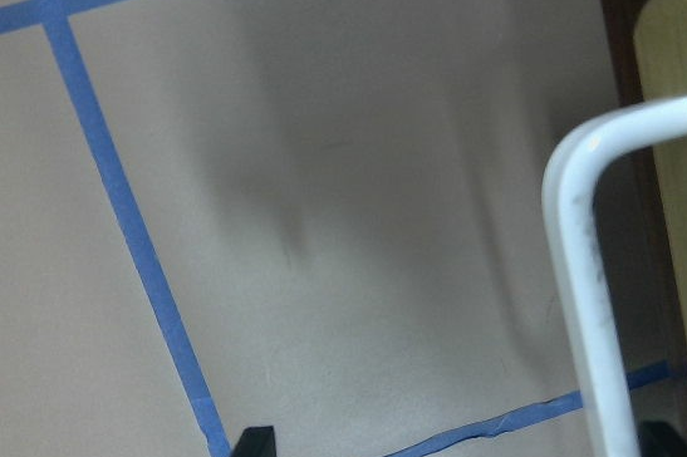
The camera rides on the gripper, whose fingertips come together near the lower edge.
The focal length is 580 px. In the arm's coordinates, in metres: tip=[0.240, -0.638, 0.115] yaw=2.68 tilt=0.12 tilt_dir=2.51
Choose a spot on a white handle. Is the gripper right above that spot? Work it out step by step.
White handle: pixel (590, 299)
Going straight down, the gripper lands at: (404, 315)
Error right in the image: about 0.022 m
Error up in the image: about 0.047 m
Image right, in the arm's axes = (cos(yaw), sin(yaw)) = (cos(2.68), sin(2.68)) = (-0.895, 0.445)
Image up, in the arm's axes = (-sin(yaw), cos(yaw)) = (-0.445, -0.895)
Move = error right * image right + error up * image up = 0.022 * (-0.895, 0.445) + 0.047 * (-0.445, -0.895) = (-0.041, -0.032) m
Goal = tip + move = (0.240, -0.638) + (-0.041, -0.032) = (0.199, -0.670) m
Length of the move = sqrt((-0.041)^2 + (-0.032)^2) = 0.052 m
Lined up (within 0.02 m)? 0.052 >= 0.02, so no
